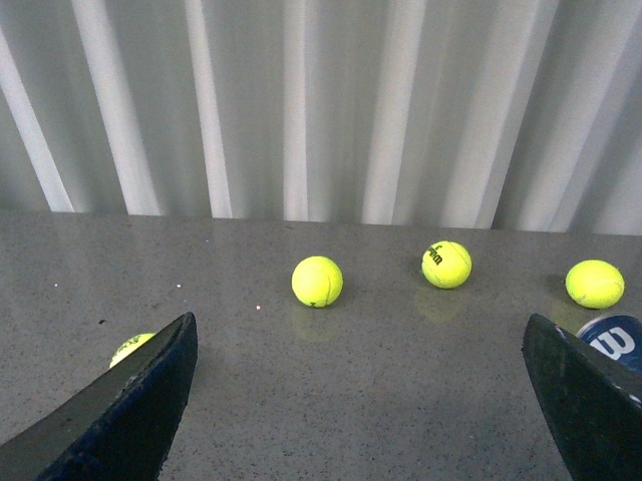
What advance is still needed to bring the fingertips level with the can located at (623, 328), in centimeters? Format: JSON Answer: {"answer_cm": 16.5}
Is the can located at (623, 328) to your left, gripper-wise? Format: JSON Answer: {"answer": false}
